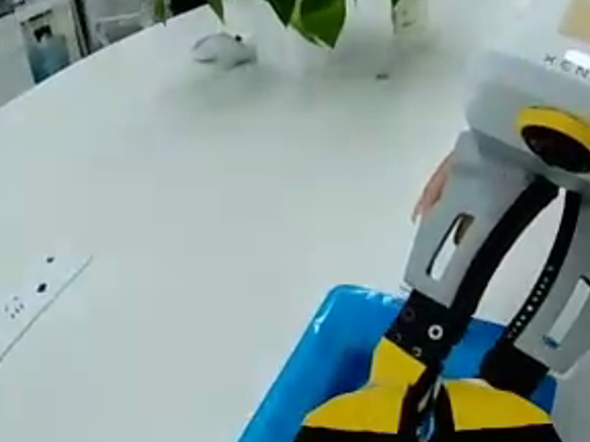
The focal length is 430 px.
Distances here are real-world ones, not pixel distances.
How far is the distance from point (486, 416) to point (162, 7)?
542 millimetres

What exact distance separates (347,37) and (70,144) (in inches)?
19.58

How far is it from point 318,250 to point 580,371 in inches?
7.97

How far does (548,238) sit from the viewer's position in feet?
0.970

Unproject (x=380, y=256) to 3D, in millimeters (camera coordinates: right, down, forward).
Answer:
(61, 26, 311)

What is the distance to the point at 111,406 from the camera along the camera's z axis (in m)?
0.244

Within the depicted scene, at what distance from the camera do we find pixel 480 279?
5.78 inches

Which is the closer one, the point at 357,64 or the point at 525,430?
the point at 525,430

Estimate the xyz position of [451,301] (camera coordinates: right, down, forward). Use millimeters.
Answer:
(55, 30, 146)

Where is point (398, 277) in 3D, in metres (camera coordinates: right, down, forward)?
(0.071, 0.040, 0.294)

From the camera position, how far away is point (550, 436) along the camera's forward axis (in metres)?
0.070

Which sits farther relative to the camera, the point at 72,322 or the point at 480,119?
the point at 72,322

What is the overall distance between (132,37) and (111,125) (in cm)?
52.5

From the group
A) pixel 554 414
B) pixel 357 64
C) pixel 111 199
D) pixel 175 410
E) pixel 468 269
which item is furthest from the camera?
pixel 357 64

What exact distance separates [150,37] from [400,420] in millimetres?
1007

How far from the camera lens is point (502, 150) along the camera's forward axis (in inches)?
5.34

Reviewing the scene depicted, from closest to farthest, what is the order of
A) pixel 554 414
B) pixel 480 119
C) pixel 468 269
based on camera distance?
pixel 480 119 < pixel 468 269 < pixel 554 414

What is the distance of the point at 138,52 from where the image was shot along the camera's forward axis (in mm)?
824

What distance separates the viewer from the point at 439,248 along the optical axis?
152mm

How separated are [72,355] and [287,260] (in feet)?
0.594

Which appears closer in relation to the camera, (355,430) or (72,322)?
(355,430)

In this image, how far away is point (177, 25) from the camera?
95.7 centimetres

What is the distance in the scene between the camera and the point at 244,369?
0.839ft
